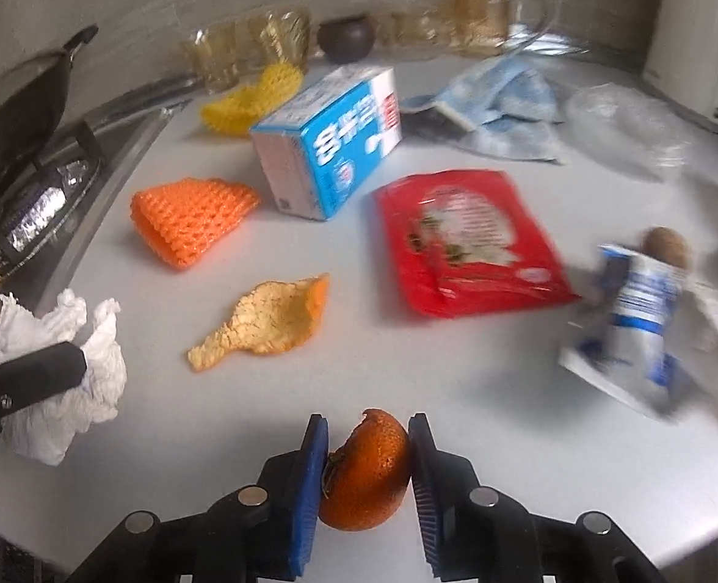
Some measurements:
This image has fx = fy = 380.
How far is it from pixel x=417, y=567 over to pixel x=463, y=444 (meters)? 0.05 m
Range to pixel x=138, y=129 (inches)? 15 in
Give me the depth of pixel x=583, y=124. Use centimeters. 26 cm
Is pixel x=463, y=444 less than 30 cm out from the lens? Yep
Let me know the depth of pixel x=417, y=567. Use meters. 0.11 m
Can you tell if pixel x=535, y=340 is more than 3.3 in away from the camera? Yep
